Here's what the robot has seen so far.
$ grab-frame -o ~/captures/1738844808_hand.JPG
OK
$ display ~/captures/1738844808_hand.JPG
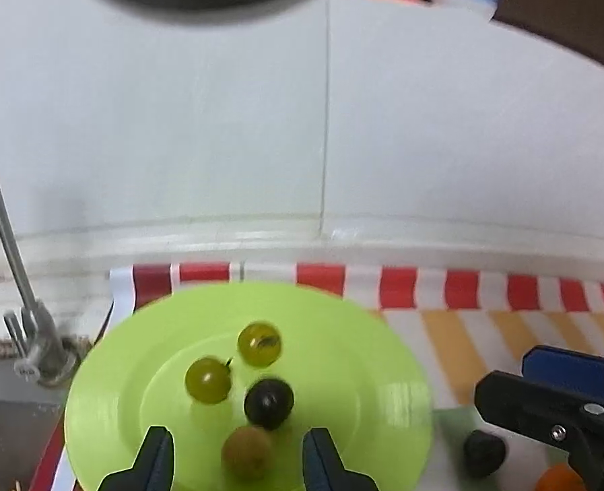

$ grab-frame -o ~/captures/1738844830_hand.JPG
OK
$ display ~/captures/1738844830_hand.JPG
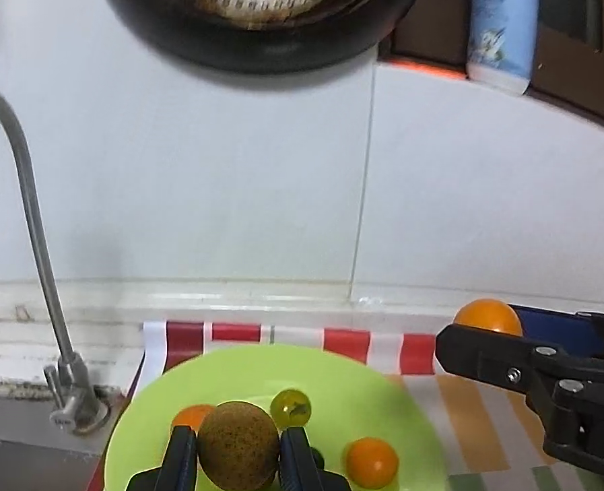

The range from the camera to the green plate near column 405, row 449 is 25 centimetres.
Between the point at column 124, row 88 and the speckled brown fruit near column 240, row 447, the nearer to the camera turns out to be the speckled brown fruit near column 240, row 447.
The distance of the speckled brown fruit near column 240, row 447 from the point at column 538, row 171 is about 35 centimetres.
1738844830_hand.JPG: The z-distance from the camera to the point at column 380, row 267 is 36 centimetres.
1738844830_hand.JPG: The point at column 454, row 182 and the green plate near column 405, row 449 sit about 21 centimetres from each other.
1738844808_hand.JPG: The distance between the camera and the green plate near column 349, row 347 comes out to 28 centimetres.
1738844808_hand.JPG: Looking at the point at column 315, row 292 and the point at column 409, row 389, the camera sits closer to the point at column 409, row 389.
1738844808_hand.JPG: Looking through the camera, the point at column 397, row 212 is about 36 centimetres away.
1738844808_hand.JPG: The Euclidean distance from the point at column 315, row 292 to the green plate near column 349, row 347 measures 6 centimetres.
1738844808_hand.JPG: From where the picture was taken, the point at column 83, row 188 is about 31 centimetres away.
